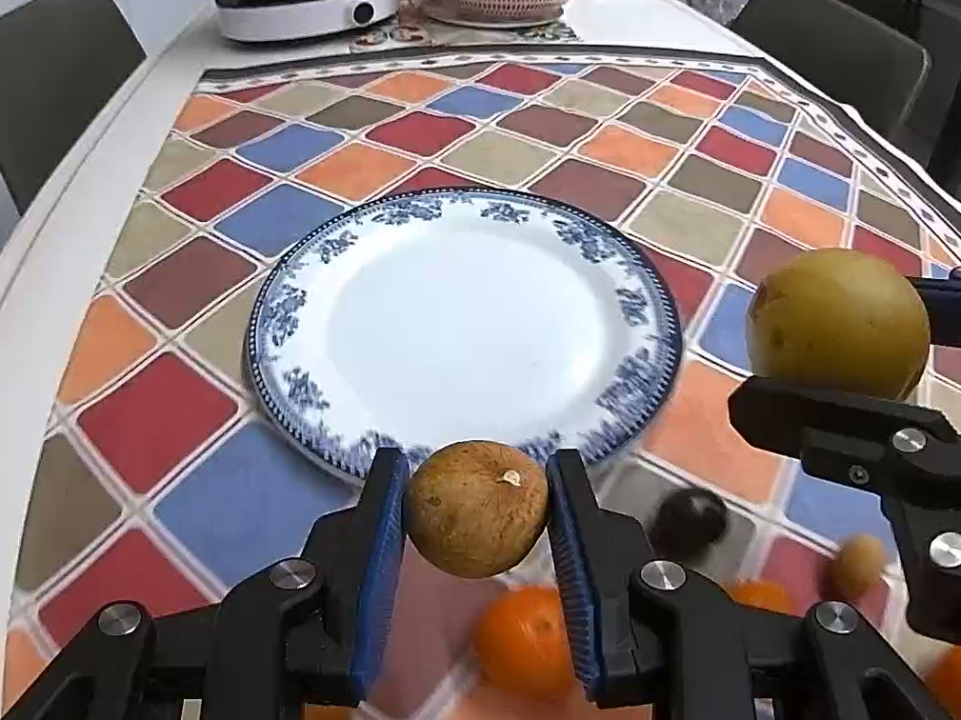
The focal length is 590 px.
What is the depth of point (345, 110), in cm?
49.6
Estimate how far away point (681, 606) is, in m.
0.071
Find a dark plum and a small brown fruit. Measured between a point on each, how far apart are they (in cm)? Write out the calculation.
Dark plum: at (689, 517), depth ≈ 20.2 cm
Small brown fruit: at (477, 510), depth ≈ 10.0 cm
Gap across the image ≈ 9.0 cm
Depth gap = 20.2 - 10.0 = 10.2 cm
Total distance = √(gap across the image² + depth gap²) = √(9.0² + 10.2²) = 13.6 cm
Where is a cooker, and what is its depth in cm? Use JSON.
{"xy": [312, 10], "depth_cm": 59.7}
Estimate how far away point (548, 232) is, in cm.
34.7
